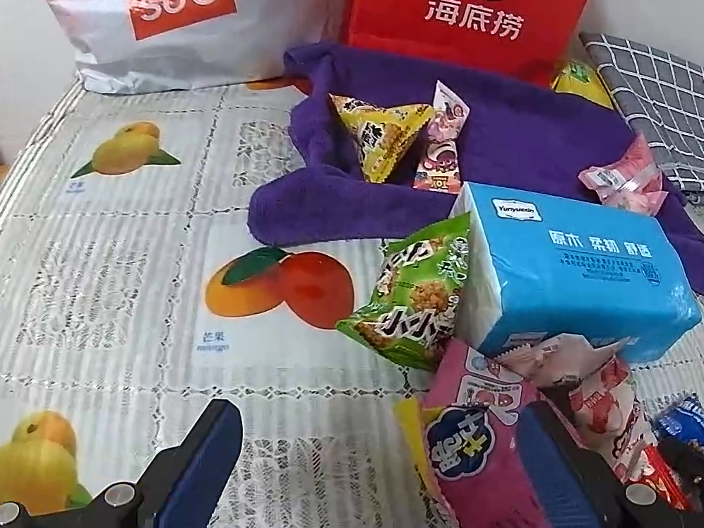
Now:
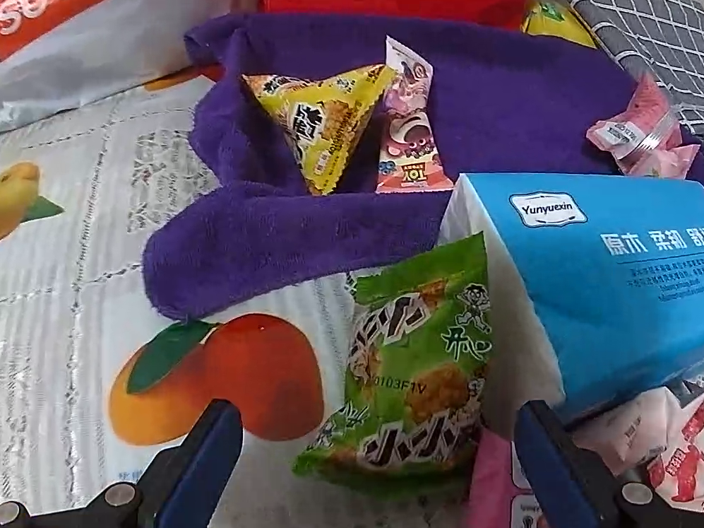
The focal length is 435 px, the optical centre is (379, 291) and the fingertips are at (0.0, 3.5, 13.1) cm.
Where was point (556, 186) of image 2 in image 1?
[527, 198]
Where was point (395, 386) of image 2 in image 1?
[406, 286]
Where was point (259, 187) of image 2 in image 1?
[335, 170]
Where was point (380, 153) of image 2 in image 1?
[418, 165]
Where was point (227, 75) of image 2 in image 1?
[315, 91]
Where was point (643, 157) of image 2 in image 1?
[616, 196]
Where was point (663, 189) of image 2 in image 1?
[619, 216]
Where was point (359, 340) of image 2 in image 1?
[387, 268]
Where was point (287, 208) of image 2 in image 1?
[352, 187]
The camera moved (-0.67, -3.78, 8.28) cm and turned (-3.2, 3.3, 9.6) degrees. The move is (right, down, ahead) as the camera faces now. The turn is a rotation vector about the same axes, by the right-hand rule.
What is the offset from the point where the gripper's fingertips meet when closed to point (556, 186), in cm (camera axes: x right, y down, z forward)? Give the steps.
In image 1: (527, 198)
Lens distortion: large, but it mostly cancels out here
Without the rotation = (527, 198) rotated by (3.2, -3.3, -9.6) degrees = (482, 153)
Disparity in x = 482 - 556 = -74 px
Pixels from centre = 482 - 379 = 103 px
Depth = (focal length · move right - pixels from centre · move ahead) / disparity = (435 · (-0.67) - 103 · 8.28) / (-74) = (-291.45 - 852.84) / (-74) = -1144.29 / (-74) = 15.5 cm
Right of the camera ≈ 6.8 cm
Down from the camera ≈ -4.0 cm
From the fingertips = (right, down, depth) - fingertips = (6.8, -4.0, 15.5) - (0.0, 3.5, 13.1) = (6.8, -7.5, 2.4) cm
Is that point where the fingertips would close? no
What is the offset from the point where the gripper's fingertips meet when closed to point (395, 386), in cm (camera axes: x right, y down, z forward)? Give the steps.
In image 1: (406, 286)
Lens distortion: small
Without the rotation = (406, 286) rotated by (3.2, -3.3, -9.6) degrees = (378, 259)
Disparity in y = 259 - 386 = -127 px
Pixels from centre = 259 - 291 = -32 px
Depth = (focal length · move down - pixels from centre · move ahead) / disparity = (435 · (-3.78) - (-32) · 8.28) / (-127) = (-1644.3 - (-264.96)) / (-127) = -1379.34 / (-127) = 10.9 cm
Right of the camera = (x - centre x) · depth / focal length = (395 - 379) · 10.9 / 435 = 0.4 cm
Down from the camera = (y - centre y) · depth / focal length = (386 - 291) · 10.9 / 435 = 2.4 cm
From the fingertips = (right, down, depth) - fingertips = (0.4, 2.4, 10.9) - (0.0, 3.5, 13.1) = (0.4, -1.1, -2.2) cm
Is that point where the fingertips would close? maybe
